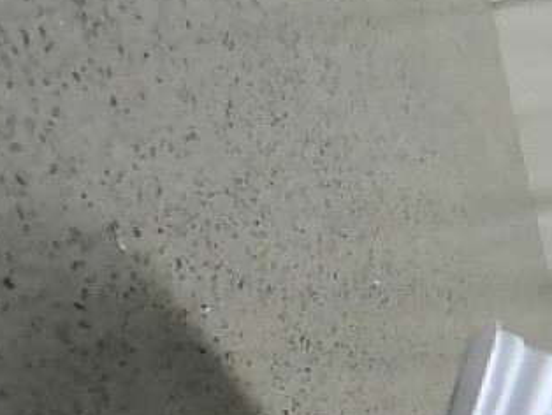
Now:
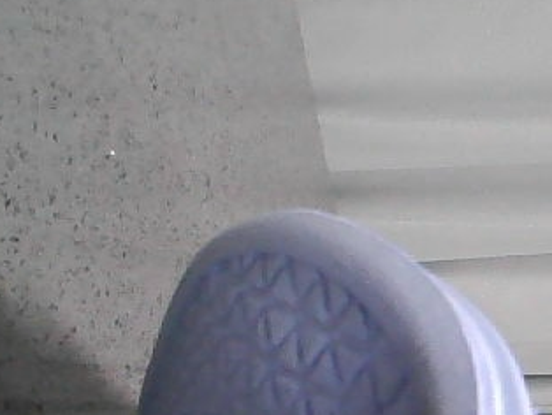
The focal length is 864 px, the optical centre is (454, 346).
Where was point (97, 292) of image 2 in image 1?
[367, 409]
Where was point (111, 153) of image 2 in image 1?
[376, 283]
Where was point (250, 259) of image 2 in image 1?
moved
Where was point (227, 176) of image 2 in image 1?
[465, 289]
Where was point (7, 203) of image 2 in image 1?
[302, 338]
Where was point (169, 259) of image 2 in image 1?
[421, 372]
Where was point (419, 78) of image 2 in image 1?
out of view
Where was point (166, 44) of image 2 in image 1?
[414, 179]
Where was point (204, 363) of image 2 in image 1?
out of view
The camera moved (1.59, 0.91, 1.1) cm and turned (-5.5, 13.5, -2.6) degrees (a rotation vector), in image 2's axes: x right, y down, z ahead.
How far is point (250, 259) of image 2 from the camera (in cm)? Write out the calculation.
In image 1: it moved, so can't triangulate
Depth by eye ≈ 15.8 cm
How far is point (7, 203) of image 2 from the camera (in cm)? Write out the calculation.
In image 1: (302, 338)
Lens distortion: too large to triangulate
Depth by eye ≈ 26.6 cm
